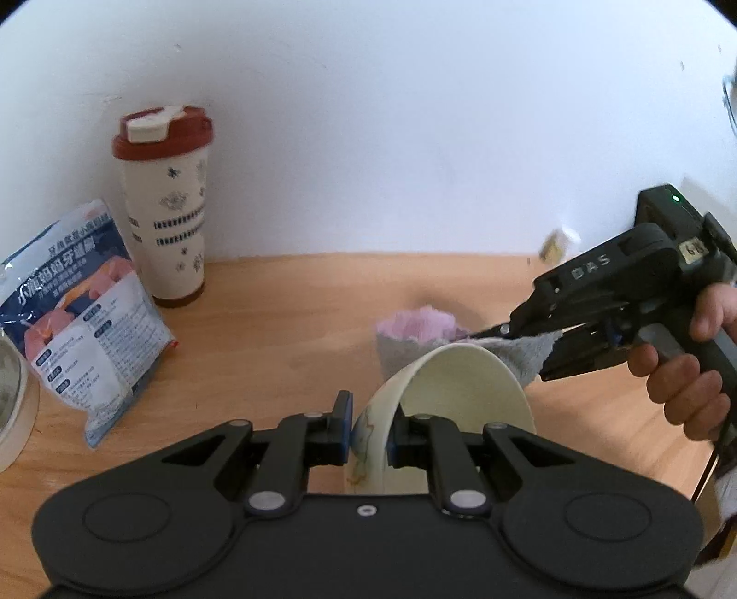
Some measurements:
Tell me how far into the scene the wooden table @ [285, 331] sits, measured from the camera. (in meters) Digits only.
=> 0.345
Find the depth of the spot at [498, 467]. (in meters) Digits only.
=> 0.077
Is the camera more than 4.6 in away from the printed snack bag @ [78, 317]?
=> yes
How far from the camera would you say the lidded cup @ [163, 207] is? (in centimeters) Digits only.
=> 24.5
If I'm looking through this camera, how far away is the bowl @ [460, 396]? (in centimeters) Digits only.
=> 17.5
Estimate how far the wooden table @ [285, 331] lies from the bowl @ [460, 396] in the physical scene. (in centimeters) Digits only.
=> 21.8
